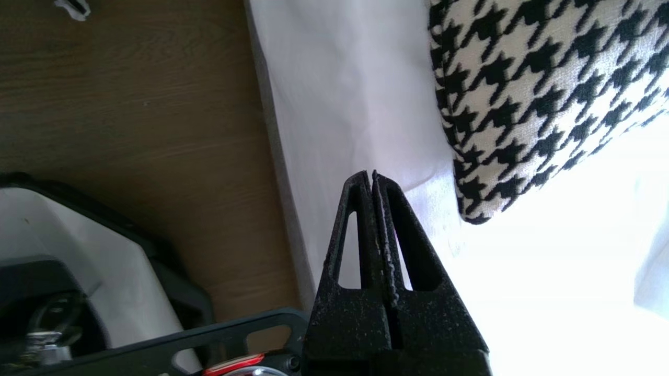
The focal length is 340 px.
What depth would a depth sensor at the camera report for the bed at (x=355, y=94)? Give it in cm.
Close to 25.3 cm.
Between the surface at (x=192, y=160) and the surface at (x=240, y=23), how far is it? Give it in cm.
30.6 cm
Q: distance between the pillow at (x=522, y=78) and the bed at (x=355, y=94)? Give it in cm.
They're about 11.4 cm apart.
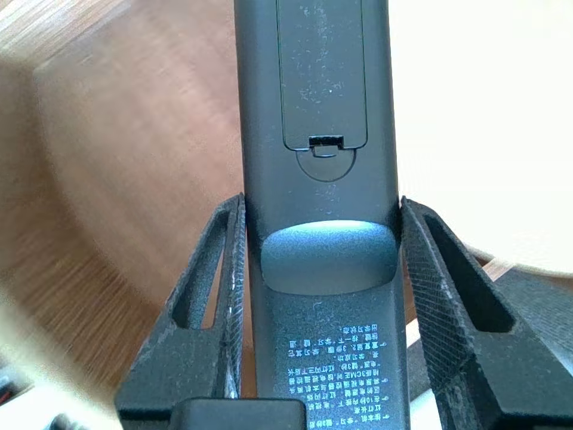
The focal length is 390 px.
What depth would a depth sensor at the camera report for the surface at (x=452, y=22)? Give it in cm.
Close to 18.6 cm.
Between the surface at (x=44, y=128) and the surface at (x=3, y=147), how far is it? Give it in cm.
4.4 cm
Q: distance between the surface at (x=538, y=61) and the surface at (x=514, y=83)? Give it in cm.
They're about 1.7 cm apart.
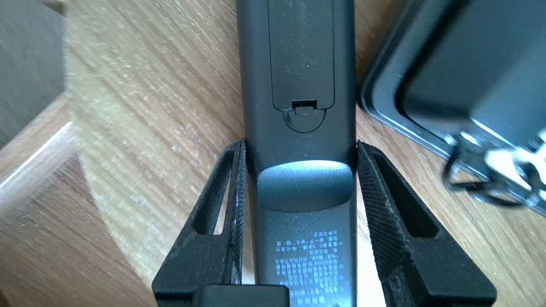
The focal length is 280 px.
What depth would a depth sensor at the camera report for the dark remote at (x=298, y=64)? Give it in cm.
Close to 11.1 cm.
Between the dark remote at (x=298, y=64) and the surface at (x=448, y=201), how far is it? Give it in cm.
15.0 cm
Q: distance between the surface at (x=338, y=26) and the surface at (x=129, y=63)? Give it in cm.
They're about 10.4 cm apart.
